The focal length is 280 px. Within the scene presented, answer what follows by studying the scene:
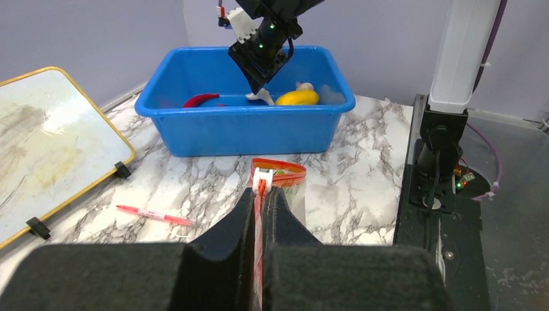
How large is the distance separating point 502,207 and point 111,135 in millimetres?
707

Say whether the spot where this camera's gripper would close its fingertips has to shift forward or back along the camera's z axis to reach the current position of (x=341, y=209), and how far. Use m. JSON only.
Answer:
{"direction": "forward", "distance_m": 0.325}

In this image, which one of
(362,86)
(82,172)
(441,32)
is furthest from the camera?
(362,86)

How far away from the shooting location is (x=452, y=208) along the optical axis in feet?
1.533

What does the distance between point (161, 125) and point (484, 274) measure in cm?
55.3

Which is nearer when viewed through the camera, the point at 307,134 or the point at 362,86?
the point at 307,134

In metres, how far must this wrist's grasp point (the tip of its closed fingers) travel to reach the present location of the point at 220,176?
0.394

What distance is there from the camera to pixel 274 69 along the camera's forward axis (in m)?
0.584

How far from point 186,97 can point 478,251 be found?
0.675 meters

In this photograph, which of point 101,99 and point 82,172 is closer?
point 82,172

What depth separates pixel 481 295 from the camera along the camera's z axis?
14.33 inches

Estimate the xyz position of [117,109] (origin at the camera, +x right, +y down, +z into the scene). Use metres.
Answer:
(-0.407, -0.127, 0.710)

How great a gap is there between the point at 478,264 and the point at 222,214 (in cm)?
38.9

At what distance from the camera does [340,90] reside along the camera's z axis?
1.785ft

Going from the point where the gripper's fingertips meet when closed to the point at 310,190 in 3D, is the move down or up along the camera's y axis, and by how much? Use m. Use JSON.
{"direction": "down", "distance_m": 0.038}

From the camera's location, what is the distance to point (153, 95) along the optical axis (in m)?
0.529

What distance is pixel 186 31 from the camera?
942 millimetres

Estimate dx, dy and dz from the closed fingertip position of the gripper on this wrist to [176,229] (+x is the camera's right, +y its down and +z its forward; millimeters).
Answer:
(-151, 91, 291)

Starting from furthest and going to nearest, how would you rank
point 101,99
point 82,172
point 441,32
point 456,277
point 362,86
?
1. point 362,86
2. point 101,99
3. point 441,32
4. point 82,172
5. point 456,277

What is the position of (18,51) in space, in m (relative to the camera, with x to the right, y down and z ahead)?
(-0.499, -0.208, 0.536)

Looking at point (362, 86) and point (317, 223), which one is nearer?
point (317, 223)

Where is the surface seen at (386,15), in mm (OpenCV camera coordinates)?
(268, -351, 678)

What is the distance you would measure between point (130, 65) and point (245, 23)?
406mm

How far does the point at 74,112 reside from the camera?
48.8cm

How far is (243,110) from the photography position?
1.551 ft

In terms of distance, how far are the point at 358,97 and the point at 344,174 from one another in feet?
1.039

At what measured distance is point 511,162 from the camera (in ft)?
1.853
